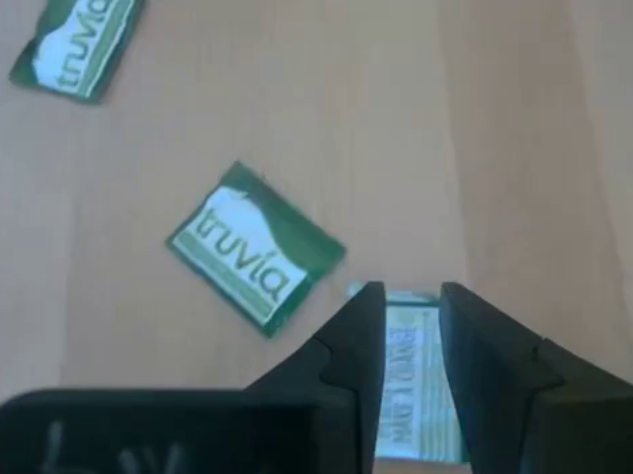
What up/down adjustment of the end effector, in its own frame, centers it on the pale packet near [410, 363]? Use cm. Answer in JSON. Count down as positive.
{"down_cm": 2.9}
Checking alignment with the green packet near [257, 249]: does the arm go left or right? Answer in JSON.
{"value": "left"}
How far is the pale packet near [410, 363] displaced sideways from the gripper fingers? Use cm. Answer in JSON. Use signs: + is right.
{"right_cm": 0.3}
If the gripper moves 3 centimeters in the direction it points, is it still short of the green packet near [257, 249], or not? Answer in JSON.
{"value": true}
